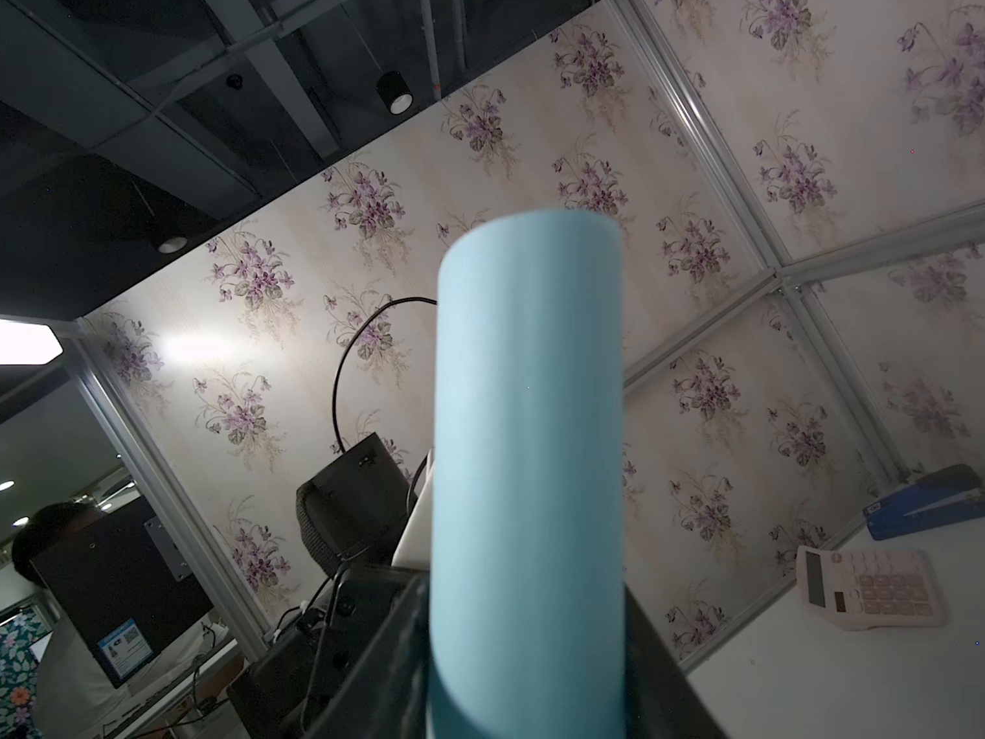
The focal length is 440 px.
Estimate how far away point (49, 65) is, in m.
1.733
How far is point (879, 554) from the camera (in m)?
0.623
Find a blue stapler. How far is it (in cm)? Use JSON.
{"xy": [932, 500], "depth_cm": 63.1}
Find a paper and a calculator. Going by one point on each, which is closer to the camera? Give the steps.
Paper: pixel (527, 432), depth ≈ 6.9 cm
Calculator: pixel (870, 583), depth ≈ 59.2 cm
Comparison: 6.9 < 59.2
Answer: paper
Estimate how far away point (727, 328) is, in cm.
78.7
